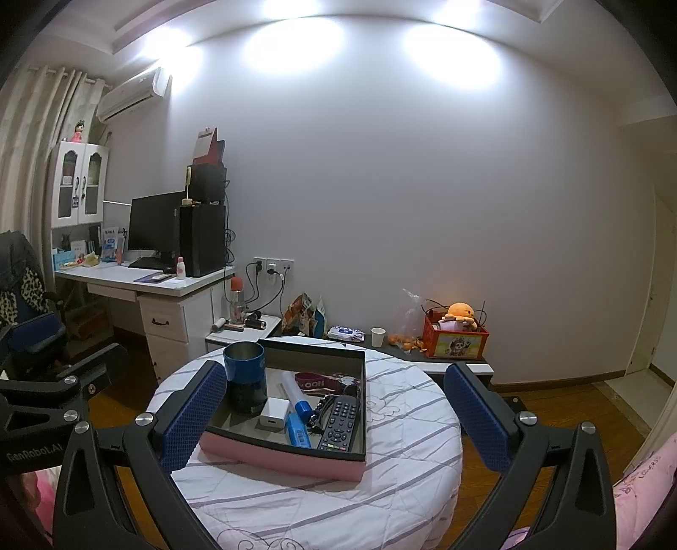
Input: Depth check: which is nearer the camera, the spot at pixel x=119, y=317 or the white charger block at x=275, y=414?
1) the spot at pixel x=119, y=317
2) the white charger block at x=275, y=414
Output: 2
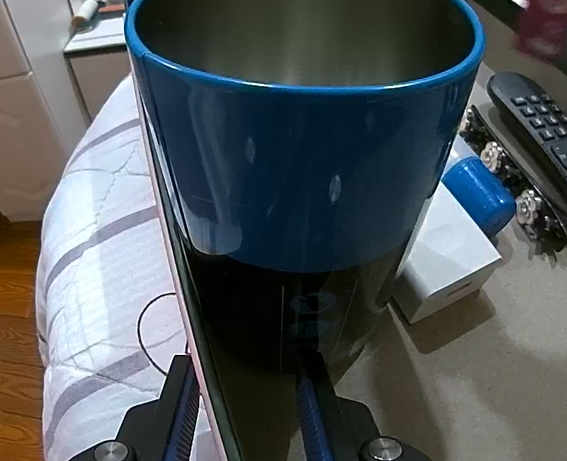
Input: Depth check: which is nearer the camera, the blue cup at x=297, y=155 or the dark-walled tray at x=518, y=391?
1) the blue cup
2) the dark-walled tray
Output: 1
